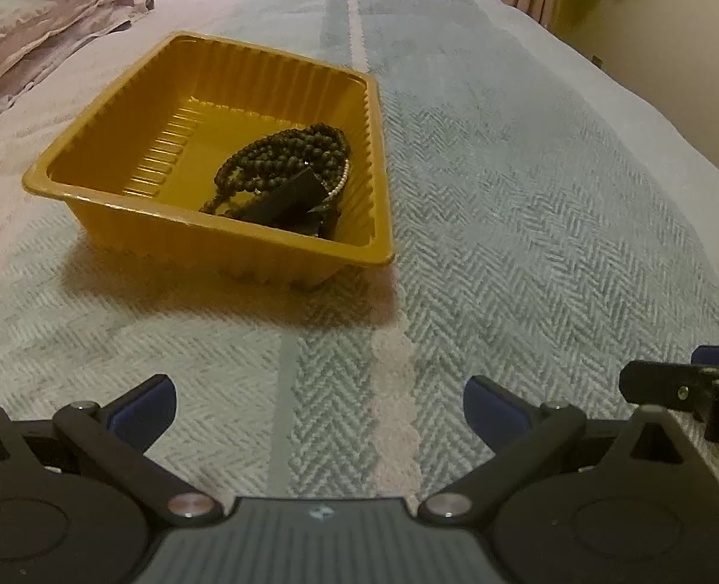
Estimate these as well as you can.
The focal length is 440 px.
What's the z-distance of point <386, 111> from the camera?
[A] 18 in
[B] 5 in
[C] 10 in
[A] 18 in
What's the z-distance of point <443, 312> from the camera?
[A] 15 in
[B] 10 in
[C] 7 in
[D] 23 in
[B] 10 in
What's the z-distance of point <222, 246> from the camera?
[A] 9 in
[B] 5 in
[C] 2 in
[A] 9 in
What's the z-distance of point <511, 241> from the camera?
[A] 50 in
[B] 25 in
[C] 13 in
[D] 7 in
[C] 13 in
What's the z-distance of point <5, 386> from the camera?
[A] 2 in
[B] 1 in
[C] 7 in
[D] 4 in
[C] 7 in
